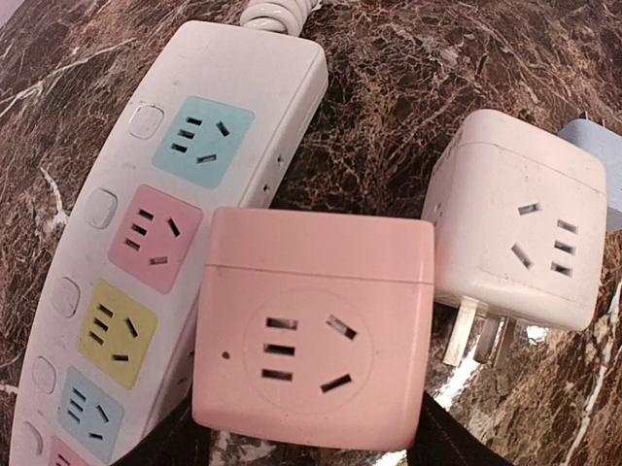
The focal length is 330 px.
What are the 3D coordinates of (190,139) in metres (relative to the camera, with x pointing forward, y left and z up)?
(0.122, 0.044, 0.037)

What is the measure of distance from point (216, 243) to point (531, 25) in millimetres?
229

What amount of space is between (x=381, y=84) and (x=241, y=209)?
110 mm

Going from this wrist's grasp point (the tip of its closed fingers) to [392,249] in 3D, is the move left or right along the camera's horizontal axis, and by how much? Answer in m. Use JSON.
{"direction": "right", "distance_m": 0.019}

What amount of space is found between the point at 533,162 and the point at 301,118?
9.0 centimetres

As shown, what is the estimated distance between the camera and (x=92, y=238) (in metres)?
0.120

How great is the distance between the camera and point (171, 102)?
12.7 centimetres

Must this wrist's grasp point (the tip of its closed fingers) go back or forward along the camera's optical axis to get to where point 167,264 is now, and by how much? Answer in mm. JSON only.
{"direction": "forward", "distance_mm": 21}

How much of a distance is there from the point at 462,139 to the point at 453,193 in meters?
0.019

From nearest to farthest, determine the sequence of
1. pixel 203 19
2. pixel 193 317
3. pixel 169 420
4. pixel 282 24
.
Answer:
pixel 169 420 < pixel 193 317 < pixel 282 24 < pixel 203 19

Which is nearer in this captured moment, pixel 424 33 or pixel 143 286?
pixel 143 286

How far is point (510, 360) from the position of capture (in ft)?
0.394

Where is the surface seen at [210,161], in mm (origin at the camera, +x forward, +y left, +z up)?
(119, 34, 27)

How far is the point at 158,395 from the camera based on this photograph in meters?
0.106

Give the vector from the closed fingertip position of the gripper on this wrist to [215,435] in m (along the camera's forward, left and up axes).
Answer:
(0.036, 0.042, -0.037)

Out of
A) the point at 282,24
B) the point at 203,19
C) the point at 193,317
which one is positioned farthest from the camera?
the point at 203,19

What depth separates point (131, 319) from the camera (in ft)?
0.366

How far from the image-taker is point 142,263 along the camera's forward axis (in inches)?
4.52

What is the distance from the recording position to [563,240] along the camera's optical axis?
0.074m

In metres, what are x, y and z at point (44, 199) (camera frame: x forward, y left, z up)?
(0.164, 0.161, 0.022)

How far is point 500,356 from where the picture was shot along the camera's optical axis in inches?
4.66

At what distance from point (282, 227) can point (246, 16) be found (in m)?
0.120

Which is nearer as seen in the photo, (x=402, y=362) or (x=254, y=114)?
(x=402, y=362)

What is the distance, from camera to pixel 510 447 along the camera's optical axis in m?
0.111

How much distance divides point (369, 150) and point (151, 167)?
0.094 metres

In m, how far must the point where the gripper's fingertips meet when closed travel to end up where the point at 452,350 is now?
0.049

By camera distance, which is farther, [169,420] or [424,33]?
[424,33]
